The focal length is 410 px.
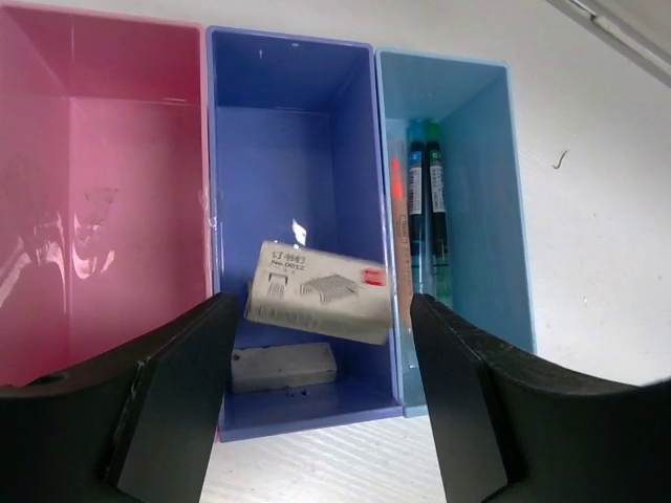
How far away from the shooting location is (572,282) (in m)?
0.293

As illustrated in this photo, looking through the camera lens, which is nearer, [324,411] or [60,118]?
[324,411]

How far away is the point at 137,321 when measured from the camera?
0.210 m

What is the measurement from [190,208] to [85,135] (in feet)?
0.210

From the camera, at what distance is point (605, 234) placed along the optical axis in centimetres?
30.7

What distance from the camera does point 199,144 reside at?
0.227 metres

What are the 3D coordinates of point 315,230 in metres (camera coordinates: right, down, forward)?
(-0.014, -0.016, 0.240)

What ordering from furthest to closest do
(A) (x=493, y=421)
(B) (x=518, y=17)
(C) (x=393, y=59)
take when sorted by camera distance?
(B) (x=518, y=17) → (C) (x=393, y=59) → (A) (x=493, y=421)

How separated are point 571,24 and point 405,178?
0.215 metres

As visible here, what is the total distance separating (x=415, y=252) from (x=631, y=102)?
0.246 meters

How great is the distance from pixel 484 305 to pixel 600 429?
0.186 m

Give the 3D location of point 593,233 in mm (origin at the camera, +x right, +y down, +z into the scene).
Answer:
(191, -18, 304)

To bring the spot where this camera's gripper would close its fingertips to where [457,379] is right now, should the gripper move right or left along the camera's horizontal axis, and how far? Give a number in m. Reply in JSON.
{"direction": "right", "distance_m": 0.034}

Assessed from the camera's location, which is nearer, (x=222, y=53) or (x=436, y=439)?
(x=436, y=439)

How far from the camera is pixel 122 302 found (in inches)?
8.20

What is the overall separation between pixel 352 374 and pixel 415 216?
0.101m

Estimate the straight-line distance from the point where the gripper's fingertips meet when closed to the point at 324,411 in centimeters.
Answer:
4.9

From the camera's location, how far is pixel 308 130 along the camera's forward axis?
0.245 meters

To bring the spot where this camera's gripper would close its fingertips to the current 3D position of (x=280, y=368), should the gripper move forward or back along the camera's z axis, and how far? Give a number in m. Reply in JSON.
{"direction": "forward", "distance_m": 0.061}

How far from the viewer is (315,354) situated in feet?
0.723

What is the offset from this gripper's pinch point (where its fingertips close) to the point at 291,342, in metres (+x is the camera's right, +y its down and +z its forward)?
(-0.020, 0.031, 0.080)

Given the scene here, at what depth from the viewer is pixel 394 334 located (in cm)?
17.5

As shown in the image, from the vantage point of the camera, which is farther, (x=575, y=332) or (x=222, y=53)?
(x=575, y=332)

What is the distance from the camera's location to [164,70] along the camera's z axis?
19.4 cm

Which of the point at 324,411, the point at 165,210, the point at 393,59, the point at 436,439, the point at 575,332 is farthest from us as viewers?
the point at 575,332

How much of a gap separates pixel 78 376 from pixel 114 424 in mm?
13

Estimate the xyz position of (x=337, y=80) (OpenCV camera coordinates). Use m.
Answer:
(-0.001, -0.091, 0.210)
